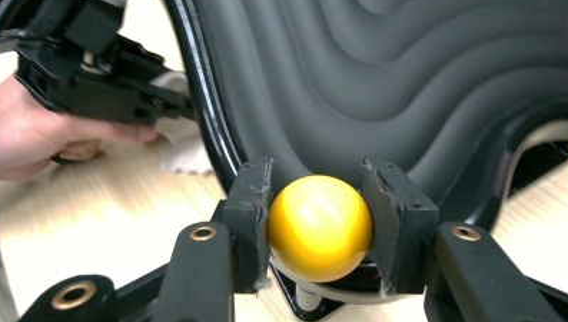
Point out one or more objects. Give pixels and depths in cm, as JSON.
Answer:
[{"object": "yellow ball", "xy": [318, 225], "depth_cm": 8.6}]

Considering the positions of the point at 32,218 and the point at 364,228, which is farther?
the point at 32,218

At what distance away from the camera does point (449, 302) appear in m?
0.066

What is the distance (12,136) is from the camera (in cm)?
20.6

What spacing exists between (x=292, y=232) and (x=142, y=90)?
0.173m

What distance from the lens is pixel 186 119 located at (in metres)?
0.248

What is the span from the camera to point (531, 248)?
8.66 inches

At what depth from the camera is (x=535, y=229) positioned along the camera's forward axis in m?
0.228

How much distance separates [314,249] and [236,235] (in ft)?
0.073

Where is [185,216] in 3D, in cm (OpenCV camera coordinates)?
(-7.7, 4.4, 24.5)

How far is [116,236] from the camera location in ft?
0.780

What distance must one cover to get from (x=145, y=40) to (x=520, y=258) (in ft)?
1.403

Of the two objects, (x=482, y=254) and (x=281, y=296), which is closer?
(x=482, y=254)

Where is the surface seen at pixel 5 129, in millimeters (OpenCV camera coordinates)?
(-181, -20, 205)

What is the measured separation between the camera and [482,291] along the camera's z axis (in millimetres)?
52

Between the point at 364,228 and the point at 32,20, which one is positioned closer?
the point at 364,228

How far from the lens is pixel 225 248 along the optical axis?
65 mm

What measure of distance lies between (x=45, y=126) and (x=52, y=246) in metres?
0.095
